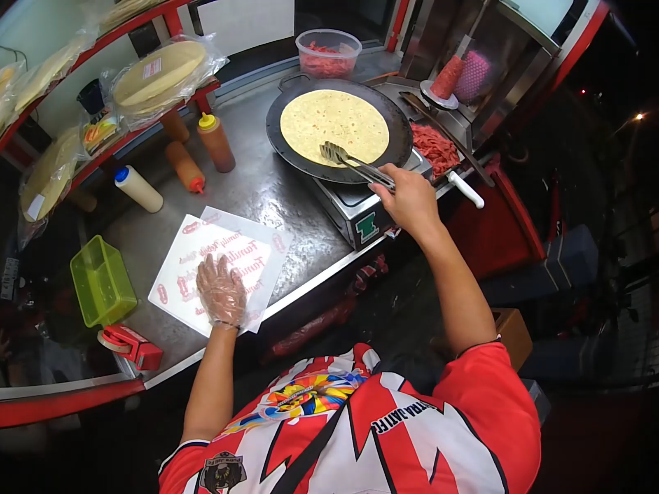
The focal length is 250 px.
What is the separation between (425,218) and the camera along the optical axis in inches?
14.39

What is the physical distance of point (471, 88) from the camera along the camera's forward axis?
624 millimetres

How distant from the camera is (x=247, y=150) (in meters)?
0.686

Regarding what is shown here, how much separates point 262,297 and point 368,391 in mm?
342

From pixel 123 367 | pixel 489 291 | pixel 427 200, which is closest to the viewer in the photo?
pixel 427 200

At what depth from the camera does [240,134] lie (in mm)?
704

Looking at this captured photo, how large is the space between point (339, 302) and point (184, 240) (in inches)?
26.49

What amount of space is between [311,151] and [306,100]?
0.167 m

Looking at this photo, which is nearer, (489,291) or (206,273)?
(206,273)

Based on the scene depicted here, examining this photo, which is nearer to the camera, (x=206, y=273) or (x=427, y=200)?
(x=427, y=200)

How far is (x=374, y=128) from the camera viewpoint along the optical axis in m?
0.549

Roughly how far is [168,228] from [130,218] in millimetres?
157

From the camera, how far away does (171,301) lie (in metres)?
0.527

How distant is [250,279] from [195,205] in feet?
0.877

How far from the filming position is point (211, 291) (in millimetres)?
497

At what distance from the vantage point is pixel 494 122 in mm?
617

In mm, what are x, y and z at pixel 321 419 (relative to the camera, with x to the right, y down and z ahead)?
(-6, 231, 283)

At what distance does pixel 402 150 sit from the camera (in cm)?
52.8

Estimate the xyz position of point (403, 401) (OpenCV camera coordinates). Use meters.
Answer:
(0.094, 0.186, 0.257)

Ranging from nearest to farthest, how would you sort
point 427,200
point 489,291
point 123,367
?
point 427,200
point 123,367
point 489,291

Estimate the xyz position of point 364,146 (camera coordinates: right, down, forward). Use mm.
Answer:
(79, -220, 525)

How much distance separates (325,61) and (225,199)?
551mm
